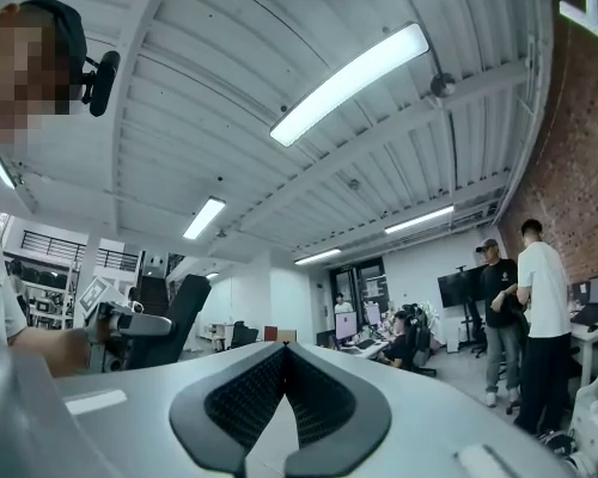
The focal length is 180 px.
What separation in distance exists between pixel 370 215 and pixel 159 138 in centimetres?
341.7

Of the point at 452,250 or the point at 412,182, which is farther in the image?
the point at 452,250

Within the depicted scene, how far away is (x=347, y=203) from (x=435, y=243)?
2.849 m

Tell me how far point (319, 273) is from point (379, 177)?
3.543m

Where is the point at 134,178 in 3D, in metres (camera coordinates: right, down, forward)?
(-2.144, -0.850, 1.817)

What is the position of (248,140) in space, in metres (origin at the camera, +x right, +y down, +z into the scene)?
(-0.505, -1.018, 1.706)

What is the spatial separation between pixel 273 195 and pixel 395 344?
2472mm

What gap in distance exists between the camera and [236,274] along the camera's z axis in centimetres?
504.7

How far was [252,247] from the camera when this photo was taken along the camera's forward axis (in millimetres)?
4402

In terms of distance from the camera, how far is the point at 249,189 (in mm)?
2408

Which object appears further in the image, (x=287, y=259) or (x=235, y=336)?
(x=287, y=259)

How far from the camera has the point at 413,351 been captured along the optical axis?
1.612 metres

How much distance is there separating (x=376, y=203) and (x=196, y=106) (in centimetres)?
283.6

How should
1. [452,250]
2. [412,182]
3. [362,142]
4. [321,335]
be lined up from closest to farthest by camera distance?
[362,142], [321,335], [412,182], [452,250]

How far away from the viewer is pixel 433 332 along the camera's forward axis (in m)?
2.192

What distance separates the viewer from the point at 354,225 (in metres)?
3.697

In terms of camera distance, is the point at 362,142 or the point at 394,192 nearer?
the point at 362,142

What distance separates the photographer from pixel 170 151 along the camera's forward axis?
162.1 cm

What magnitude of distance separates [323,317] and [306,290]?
0.935m

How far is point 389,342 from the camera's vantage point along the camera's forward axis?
2.149 m

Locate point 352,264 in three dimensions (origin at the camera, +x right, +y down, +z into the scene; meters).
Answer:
(1.492, 0.703, 4.939)

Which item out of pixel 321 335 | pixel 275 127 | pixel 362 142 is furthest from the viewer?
pixel 321 335

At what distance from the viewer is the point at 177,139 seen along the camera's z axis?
1515mm
